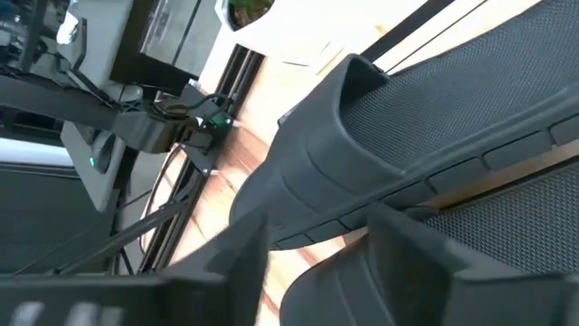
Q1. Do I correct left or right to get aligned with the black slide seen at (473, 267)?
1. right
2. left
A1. 1

